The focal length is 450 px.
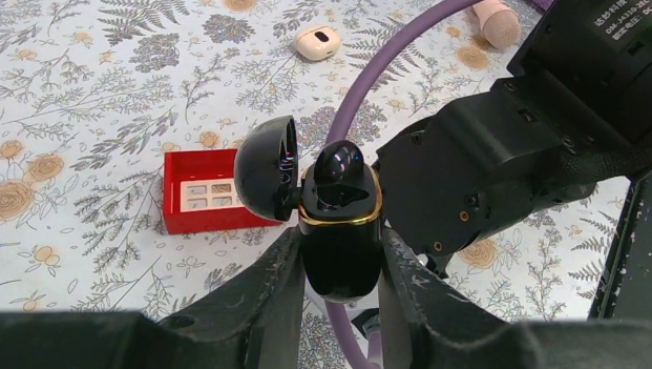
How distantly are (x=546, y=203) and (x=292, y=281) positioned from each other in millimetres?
168

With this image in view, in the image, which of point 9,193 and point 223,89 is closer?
point 9,193

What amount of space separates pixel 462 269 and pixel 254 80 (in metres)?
0.300

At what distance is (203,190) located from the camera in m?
0.414

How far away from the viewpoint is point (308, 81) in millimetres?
520

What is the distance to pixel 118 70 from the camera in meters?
0.492

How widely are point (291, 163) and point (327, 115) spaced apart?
1.248 ft

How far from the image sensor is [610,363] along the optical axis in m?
0.031

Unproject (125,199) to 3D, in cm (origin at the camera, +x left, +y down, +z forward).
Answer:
(17.5, 1.3, 40.1)

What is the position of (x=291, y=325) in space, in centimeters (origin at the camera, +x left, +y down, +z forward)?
(0.8, 3.5, 11.2)

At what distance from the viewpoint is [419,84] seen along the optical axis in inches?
21.37

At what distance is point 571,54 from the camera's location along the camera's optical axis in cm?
19.7

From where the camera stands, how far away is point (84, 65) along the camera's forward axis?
1.606 ft

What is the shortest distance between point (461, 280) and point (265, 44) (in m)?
0.354

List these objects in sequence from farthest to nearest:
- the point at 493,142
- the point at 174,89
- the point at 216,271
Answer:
the point at 174,89
the point at 216,271
the point at 493,142

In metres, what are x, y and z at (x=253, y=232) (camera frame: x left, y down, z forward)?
(0.063, 0.042, 0.397)

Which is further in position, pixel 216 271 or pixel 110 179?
pixel 110 179

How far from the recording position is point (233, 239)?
15.41 inches

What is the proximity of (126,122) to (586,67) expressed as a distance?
1.325ft

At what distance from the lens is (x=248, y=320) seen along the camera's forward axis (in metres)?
0.077

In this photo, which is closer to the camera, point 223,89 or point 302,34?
point 223,89

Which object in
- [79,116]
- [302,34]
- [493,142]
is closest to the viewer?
[493,142]

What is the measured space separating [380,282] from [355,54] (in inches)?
18.48
